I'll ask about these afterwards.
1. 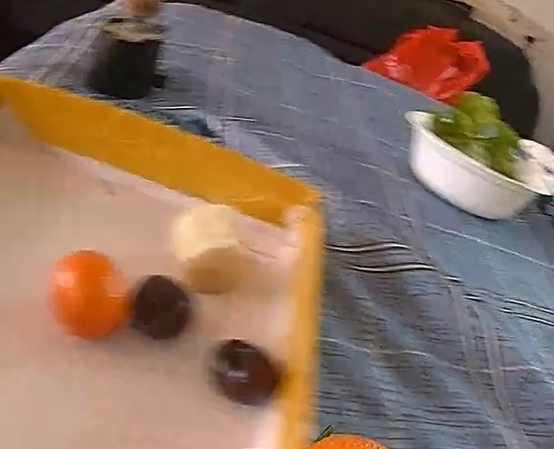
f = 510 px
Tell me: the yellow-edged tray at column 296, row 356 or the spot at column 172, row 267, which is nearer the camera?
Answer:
The yellow-edged tray at column 296, row 356
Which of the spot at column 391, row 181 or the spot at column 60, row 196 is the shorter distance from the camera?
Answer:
The spot at column 60, row 196
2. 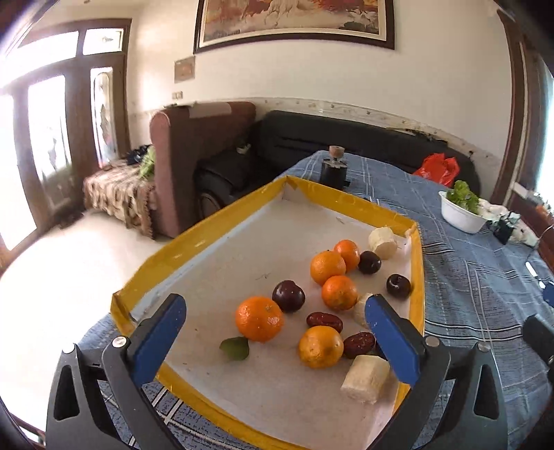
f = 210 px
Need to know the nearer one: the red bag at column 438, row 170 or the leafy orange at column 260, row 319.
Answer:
The leafy orange
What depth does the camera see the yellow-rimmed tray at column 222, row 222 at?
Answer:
24.4 centimeters
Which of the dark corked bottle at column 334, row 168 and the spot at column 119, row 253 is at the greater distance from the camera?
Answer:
The spot at column 119, row 253
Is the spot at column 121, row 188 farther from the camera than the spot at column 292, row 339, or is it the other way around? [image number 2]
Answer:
The spot at column 121, row 188
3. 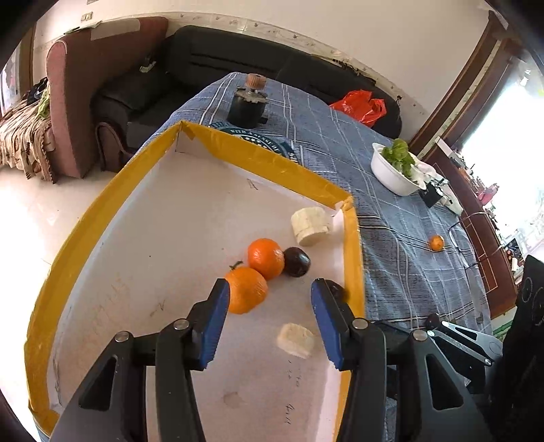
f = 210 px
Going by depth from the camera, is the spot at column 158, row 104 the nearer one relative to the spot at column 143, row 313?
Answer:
No
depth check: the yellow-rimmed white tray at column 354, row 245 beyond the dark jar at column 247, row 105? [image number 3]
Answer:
No
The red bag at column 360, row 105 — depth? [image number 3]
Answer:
91.5 centimeters
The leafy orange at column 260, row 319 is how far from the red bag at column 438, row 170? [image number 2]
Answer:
124.5 centimeters
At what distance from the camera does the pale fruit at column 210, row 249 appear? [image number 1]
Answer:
23.1 centimeters
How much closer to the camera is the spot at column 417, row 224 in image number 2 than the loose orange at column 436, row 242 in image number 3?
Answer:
6.7 centimeters
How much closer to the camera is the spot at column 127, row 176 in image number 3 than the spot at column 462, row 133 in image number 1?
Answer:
28.3 centimeters
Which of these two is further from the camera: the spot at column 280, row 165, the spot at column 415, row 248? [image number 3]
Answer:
The spot at column 415, row 248
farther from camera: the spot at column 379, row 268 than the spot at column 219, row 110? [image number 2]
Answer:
No
